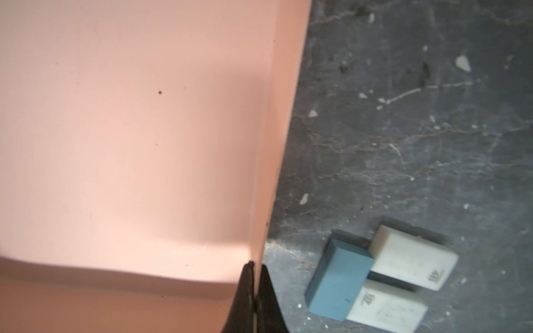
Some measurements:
Prompt: If the shallow salmon-pink plastic storage box at pixel (147, 93) swapped spots with whatever lies at the centre of the frame, would the shallow salmon-pink plastic storage box at pixel (147, 93) head left or right?
Response: right

Prompt: Which way should the wrist camera pan, right or left, to bring the white eraser at pixel (415, 260) to the middle of the image?
Response: right

